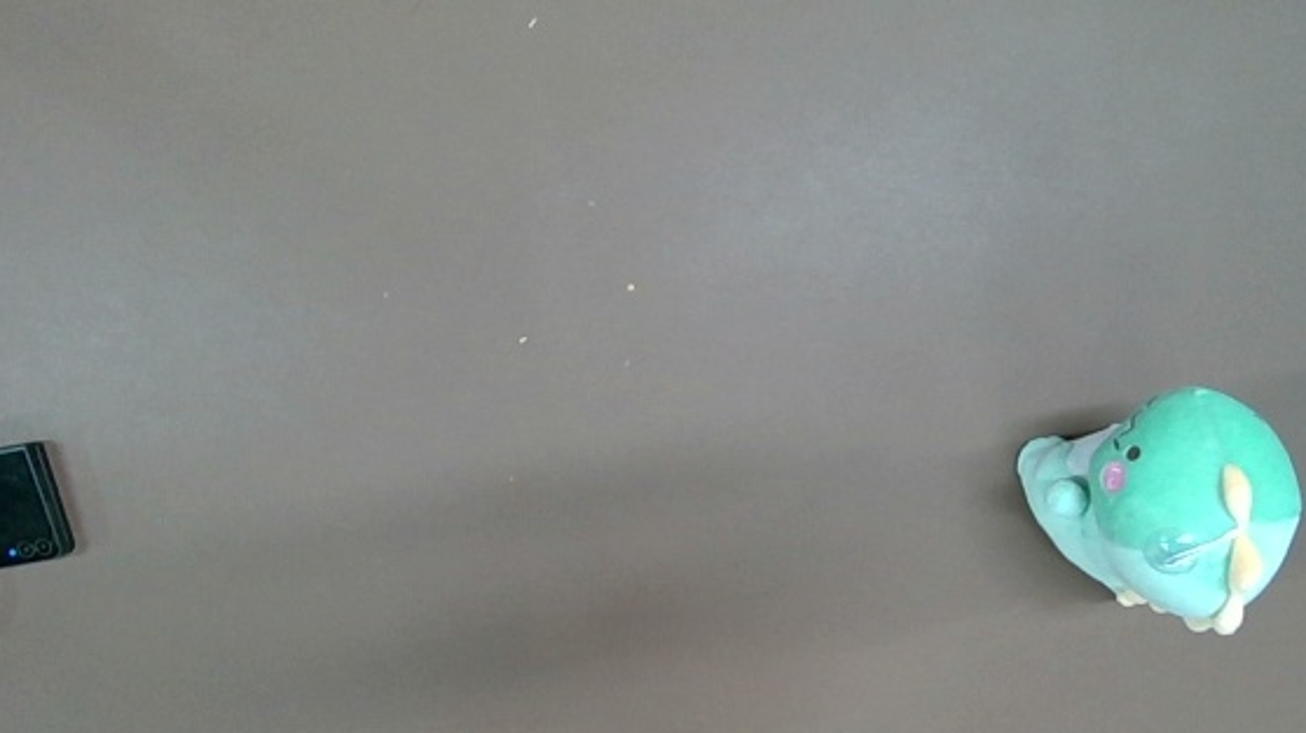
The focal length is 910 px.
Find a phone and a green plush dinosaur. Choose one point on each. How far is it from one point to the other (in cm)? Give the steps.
Phone: pixel (31, 502), depth ≈ 63.5 cm
Green plush dinosaur: pixel (1169, 507), depth ≈ 46.3 cm
Offset across the image ≈ 72.3 cm
Depth offset = 63.5 - 46.3 = 17.2 cm
Straight-line distance = √(offset across the image² + depth offset²) = √(72.3² + 17.2²) = 74.3 cm
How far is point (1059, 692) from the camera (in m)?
0.662
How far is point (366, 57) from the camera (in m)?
0.585
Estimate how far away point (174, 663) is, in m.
0.671
